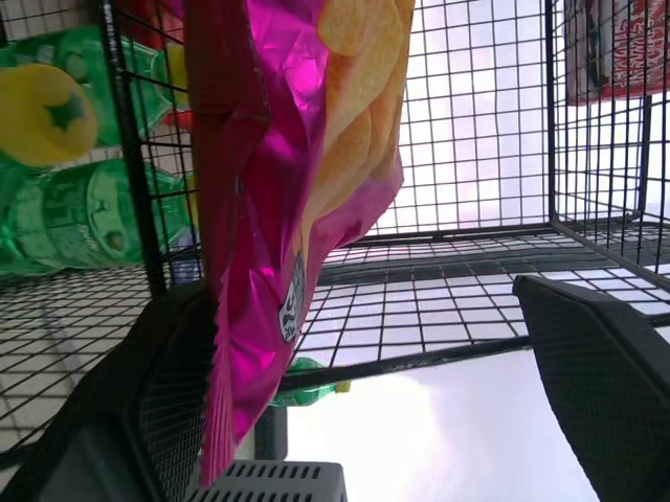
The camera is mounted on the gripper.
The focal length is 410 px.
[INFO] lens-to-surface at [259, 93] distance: 6.2 cm.
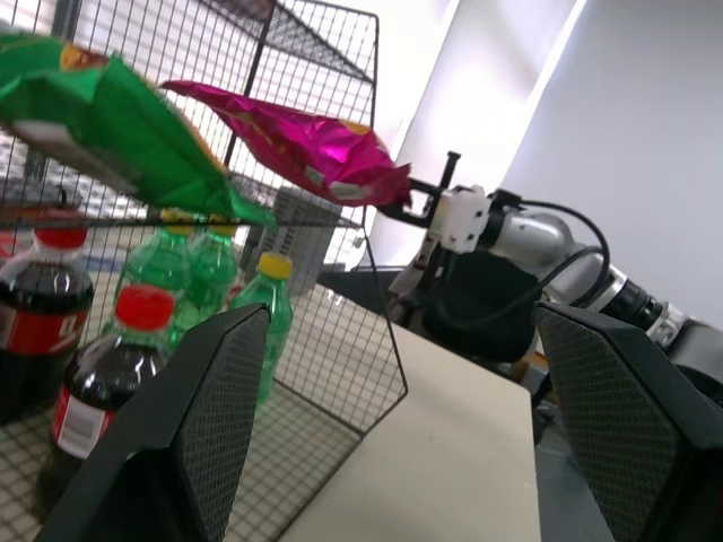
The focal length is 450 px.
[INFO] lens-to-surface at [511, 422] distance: 64.7 cm.
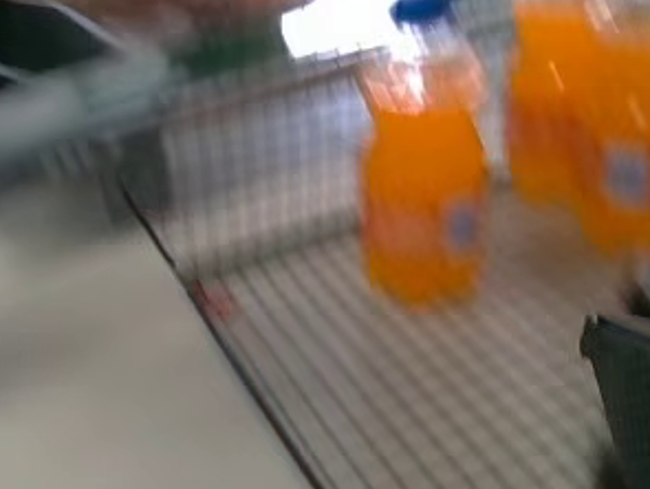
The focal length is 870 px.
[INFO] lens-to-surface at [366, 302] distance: 46.1 cm.
